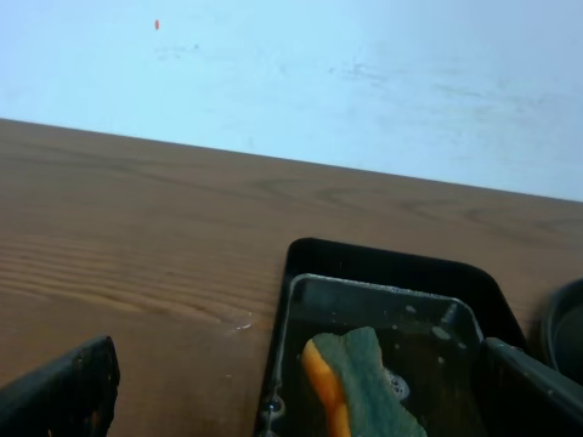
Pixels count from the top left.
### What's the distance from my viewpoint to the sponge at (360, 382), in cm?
24.8 cm or so.

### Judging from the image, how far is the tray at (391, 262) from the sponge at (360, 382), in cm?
14.3 cm or so.

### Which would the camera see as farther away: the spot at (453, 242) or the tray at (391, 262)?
the spot at (453, 242)

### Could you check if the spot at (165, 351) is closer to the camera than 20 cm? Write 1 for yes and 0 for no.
0

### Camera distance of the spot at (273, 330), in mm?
The depth is 284 mm.

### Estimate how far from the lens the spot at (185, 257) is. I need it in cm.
37.9 cm from the camera.

